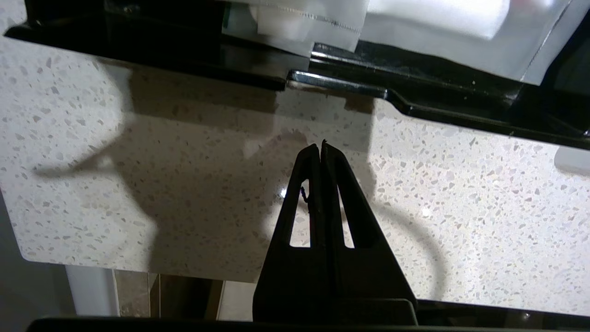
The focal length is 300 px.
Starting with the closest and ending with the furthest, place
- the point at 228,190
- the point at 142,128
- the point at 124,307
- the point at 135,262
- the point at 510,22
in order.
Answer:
the point at 510,22
the point at 142,128
the point at 228,190
the point at 135,262
the point at 124,307

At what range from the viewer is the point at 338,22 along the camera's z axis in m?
0.12

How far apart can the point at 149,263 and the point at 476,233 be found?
22.7 centimetres

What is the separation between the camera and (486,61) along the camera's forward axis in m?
0.13

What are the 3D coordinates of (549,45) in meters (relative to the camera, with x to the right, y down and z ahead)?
(0.107, -0.053, 0.125)

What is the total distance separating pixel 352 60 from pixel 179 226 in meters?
0.14

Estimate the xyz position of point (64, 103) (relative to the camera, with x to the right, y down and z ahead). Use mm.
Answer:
(-116, -34, 150)

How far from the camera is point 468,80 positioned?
14.0cm

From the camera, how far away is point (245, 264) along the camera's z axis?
210mm

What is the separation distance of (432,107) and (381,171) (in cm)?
7.2

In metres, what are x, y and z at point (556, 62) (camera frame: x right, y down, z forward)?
(0.113, -0.047, 0.129)

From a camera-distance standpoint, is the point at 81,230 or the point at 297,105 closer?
the point at 297,105

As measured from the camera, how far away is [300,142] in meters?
0.17

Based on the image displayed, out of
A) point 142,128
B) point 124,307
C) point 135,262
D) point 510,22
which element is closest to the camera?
point 510,22

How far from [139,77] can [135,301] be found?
24.44 inches

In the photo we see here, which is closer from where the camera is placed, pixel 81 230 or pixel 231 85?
pixel 231 85

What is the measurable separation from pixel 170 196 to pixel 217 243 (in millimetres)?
45

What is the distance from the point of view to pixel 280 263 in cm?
8.0

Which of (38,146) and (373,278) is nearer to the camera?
(373,278)

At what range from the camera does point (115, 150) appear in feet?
0.54

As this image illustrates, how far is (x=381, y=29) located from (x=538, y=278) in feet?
0.78

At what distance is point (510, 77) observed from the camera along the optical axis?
0.437 ft

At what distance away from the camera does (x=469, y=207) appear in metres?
0.19
